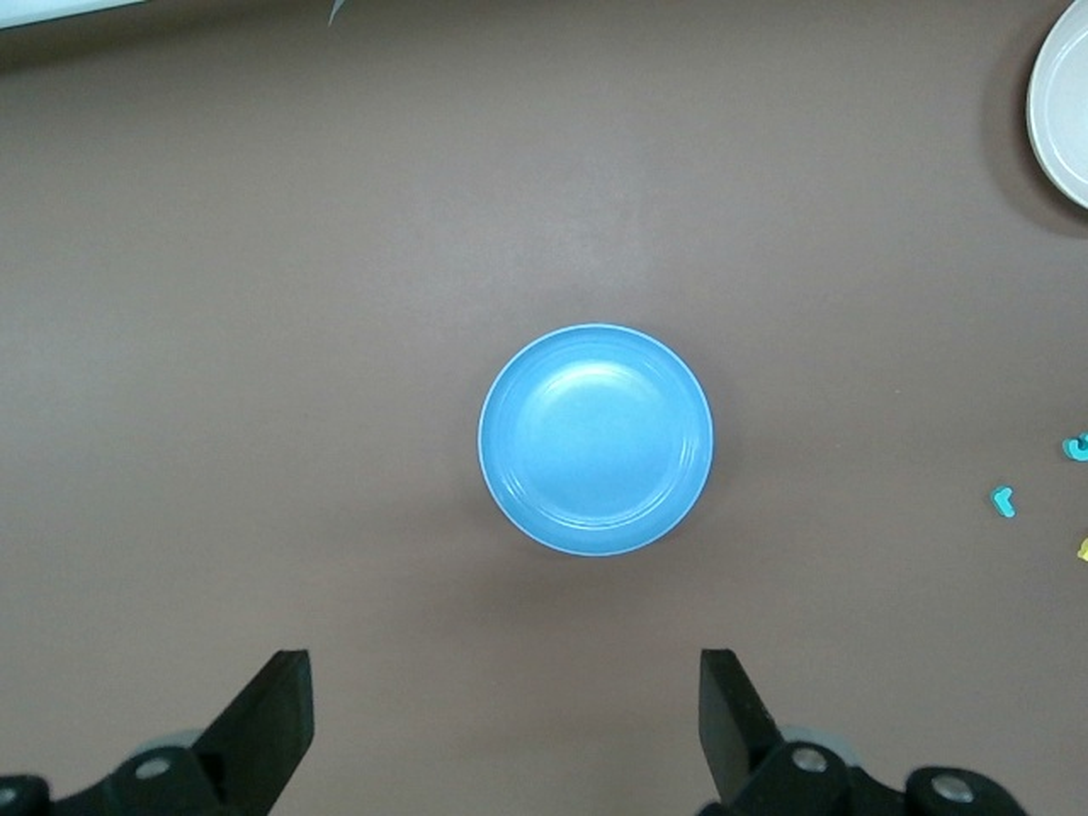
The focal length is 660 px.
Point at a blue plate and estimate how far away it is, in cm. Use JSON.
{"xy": [595, 420], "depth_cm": 57.4}
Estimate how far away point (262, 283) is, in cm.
57.4
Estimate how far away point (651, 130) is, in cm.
55.1
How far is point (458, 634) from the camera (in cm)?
60.1
